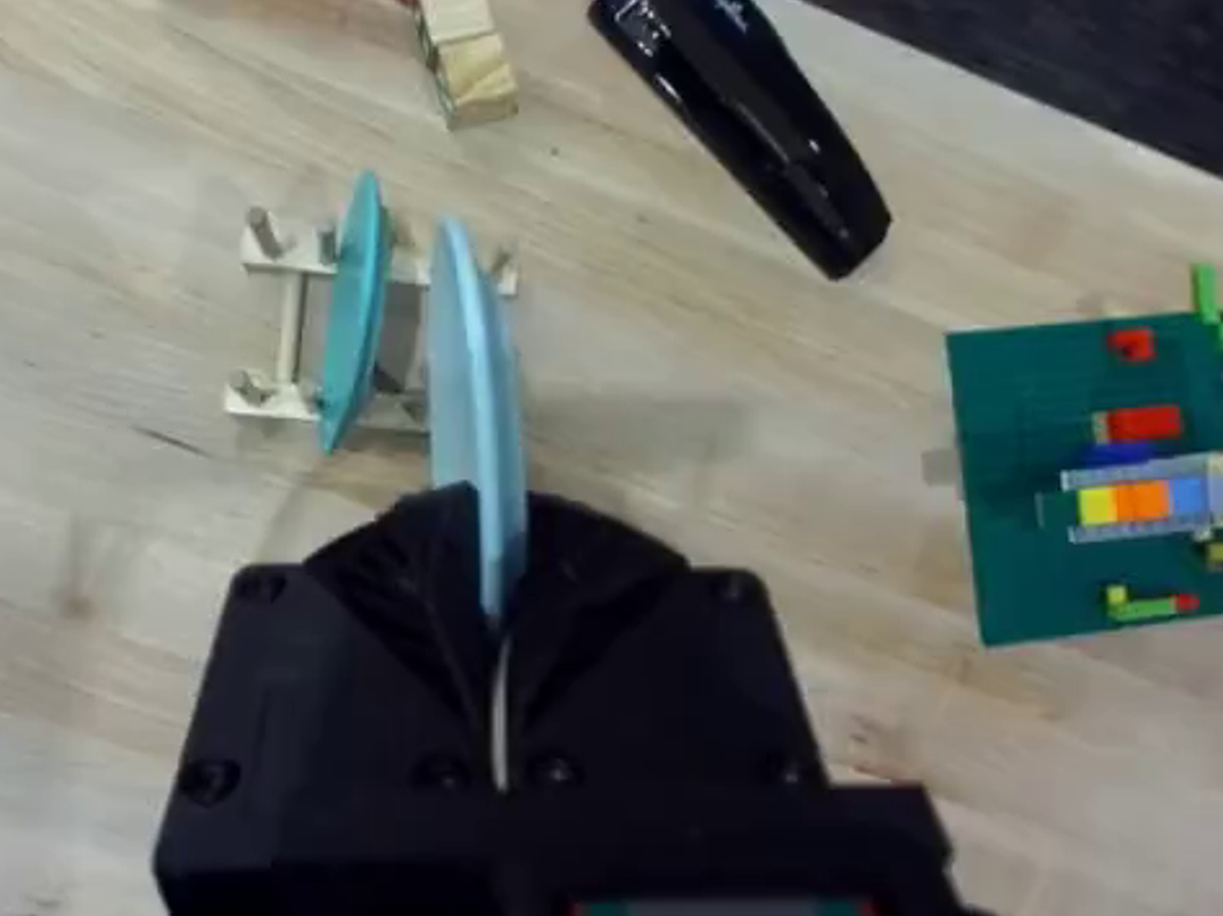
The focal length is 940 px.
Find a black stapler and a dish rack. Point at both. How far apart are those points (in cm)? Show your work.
Black stapler: pixel (749, 112), depth ≈ 43.8 cm
Dish rack: pixel (298, 321), depth ≈ 43.3 cm
Offset in the image plane ≈ 23.0 cm
Depth offset = 43.8 − 43.3 = 0.5 cm
Straight-line distance = √(offset in the image plane² + depth offset²) = √(23.0² + 0.5²) = 23.0 cm
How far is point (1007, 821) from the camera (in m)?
0.48
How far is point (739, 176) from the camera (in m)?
0.47
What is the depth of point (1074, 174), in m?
0.50
